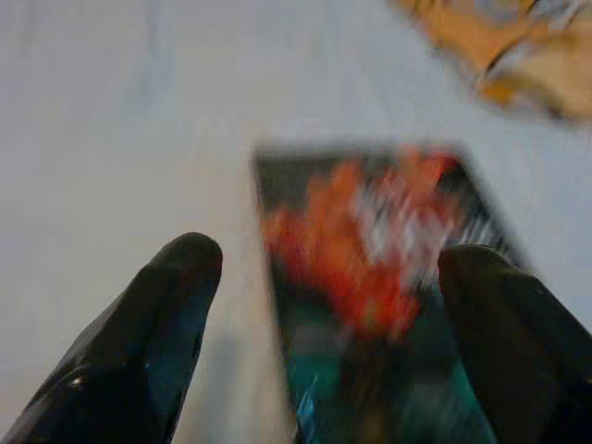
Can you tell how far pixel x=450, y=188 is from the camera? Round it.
about 10 inches
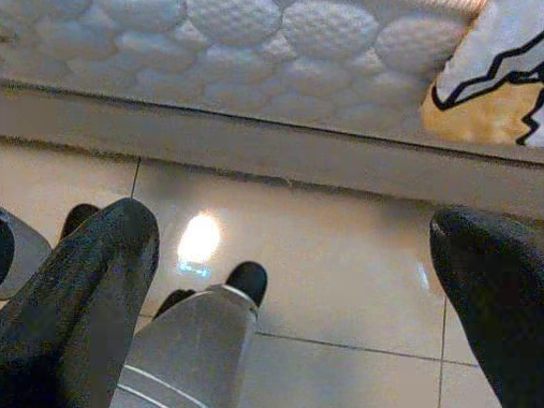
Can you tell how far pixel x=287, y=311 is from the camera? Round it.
about 27 inches
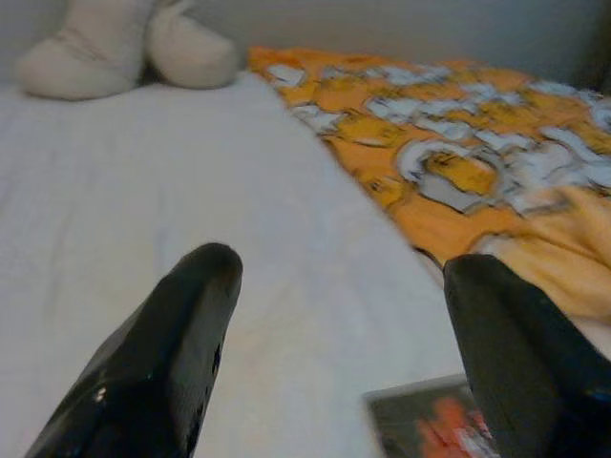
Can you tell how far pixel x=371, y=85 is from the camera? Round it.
about 37 inches
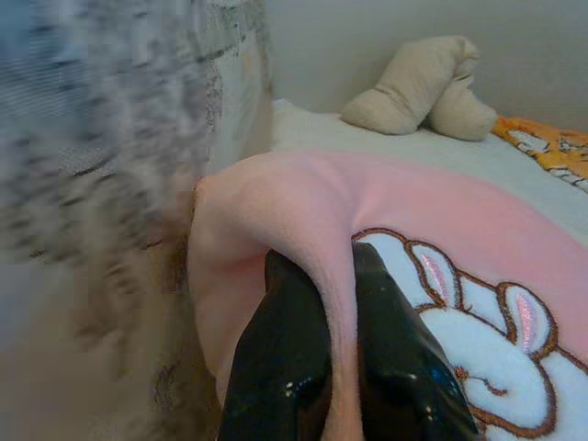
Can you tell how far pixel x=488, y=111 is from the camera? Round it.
about 43 inches
